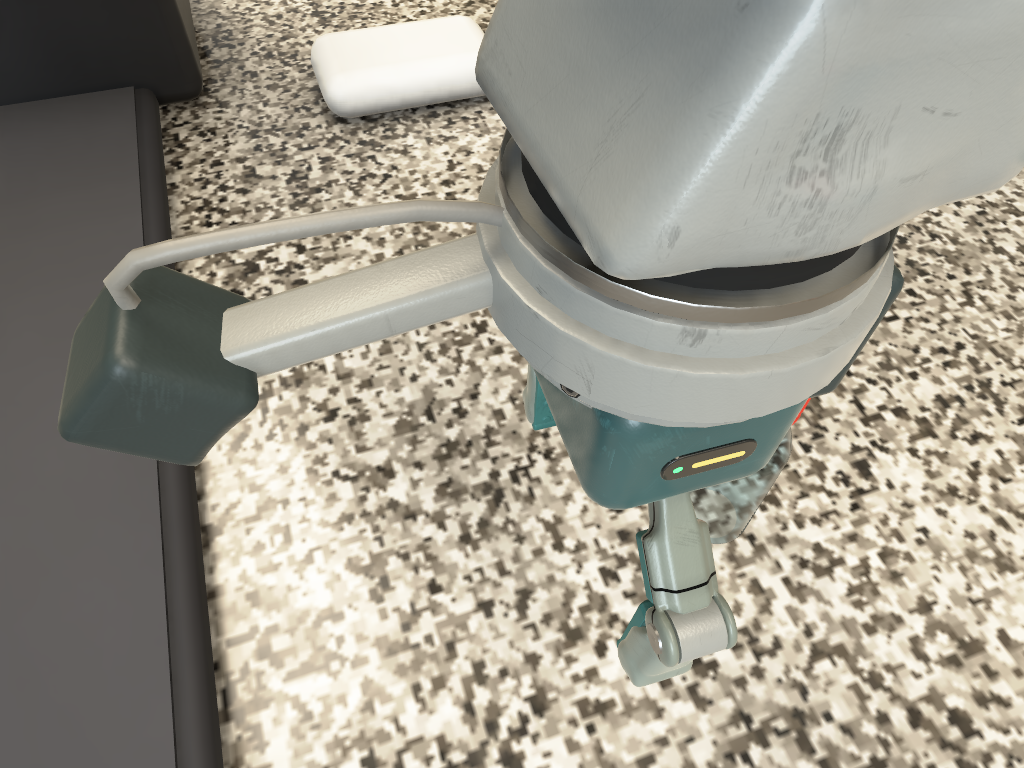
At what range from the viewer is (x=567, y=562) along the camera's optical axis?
280 mm

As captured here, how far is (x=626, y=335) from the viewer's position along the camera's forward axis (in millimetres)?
102

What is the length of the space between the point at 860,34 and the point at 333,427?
10.96 inches

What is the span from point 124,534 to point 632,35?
25.6 cm

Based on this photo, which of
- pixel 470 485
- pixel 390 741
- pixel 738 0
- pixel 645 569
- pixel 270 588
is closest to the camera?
pixel 738 0

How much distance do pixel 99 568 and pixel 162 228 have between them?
19.1 centimetres

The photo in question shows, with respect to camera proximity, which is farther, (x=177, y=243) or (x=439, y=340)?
(x=439, y=340)

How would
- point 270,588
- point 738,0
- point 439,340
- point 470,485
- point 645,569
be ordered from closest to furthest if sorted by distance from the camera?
1. point 738,0
2. point 645,569
3. point 270,588
4. point 470,485
5. point 439,340

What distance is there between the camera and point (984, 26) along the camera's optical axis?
0.236 ft

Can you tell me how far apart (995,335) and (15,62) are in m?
0.558

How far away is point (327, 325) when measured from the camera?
114 millimetres

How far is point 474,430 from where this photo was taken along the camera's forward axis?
0.317m

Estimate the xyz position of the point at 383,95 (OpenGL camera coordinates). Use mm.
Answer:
(-81, 181, -449)

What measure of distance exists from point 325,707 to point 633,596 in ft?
0.386

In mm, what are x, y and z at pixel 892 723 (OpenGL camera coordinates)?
(132, -117, -247)

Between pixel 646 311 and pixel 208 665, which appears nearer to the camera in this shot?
pixel 646 311

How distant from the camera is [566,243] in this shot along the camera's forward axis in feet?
0.348

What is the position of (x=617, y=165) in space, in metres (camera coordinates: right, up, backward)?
(0.012, 0.026, -0.083)

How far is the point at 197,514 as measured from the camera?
11.03 inches

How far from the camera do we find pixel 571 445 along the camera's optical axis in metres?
0.141

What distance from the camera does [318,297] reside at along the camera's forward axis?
0.385 feet

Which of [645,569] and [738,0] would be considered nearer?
[738,0]

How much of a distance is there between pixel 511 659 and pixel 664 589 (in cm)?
12.3
